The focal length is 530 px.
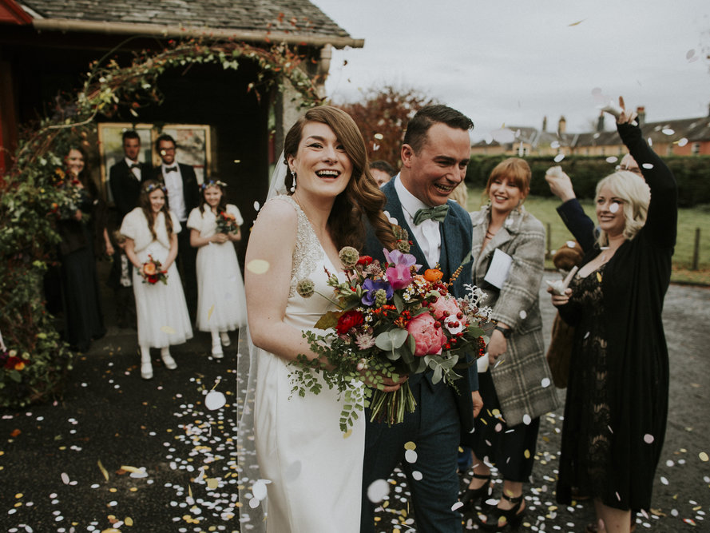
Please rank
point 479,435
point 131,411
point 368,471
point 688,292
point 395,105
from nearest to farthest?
point 368,471 < point 479,435 < point 131,411 < point 688,292 < point 395,105

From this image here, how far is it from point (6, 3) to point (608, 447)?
697 centimetres

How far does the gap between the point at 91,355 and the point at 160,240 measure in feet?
5.91

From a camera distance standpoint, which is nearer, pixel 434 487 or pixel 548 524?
pixel 434 487

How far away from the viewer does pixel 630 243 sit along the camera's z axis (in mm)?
3003

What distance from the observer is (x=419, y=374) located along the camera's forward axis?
2270mm

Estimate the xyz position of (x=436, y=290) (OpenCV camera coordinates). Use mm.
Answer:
(302, 89, 1964)

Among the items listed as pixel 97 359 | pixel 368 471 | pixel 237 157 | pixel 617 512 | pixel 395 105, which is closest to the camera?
pixel 368 471

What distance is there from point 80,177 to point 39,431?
11.1 feet

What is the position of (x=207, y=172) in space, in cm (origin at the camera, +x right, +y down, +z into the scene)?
(-277, -177, 978)

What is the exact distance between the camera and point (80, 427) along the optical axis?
14.7 ft

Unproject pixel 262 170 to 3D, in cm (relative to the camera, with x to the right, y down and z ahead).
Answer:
(-174, -180, 985)

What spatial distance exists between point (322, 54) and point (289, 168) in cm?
548

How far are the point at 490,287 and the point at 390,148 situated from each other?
831 cm

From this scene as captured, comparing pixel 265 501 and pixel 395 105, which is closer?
pixel 265 501

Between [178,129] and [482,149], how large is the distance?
123ft

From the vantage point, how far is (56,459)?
3.92 m

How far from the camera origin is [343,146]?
2.07m

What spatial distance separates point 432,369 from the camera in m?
2.10

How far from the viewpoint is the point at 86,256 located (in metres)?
6.33

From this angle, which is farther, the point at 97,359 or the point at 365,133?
the point at 365,133

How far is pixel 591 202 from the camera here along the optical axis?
27155 mm

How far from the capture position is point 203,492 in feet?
11.6
